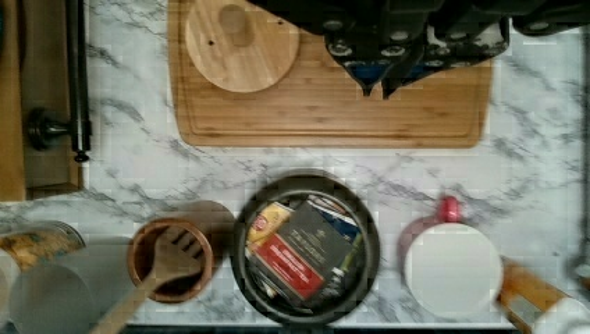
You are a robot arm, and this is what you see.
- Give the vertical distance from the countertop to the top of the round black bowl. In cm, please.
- 14.4 cm
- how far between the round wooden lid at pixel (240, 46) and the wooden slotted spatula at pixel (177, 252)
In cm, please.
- 26.3 cm
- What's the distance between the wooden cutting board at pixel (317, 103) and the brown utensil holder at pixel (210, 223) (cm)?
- 20.8 cm
